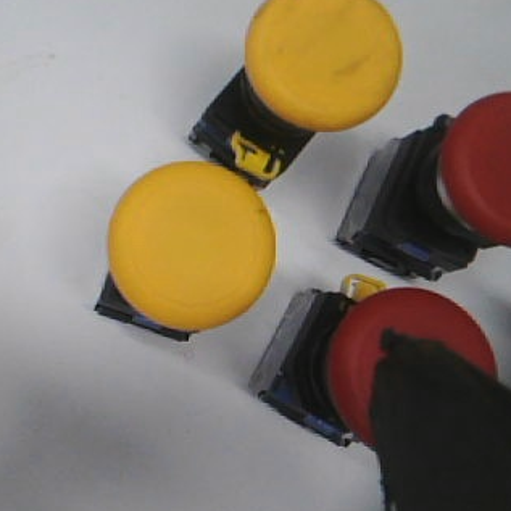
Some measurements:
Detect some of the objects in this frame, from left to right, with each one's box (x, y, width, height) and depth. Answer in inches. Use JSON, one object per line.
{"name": "yellow push button", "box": [108, 161, 168, 171], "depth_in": 6.9}
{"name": "red push button", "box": [326, 289, 170, 158], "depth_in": 7.0}

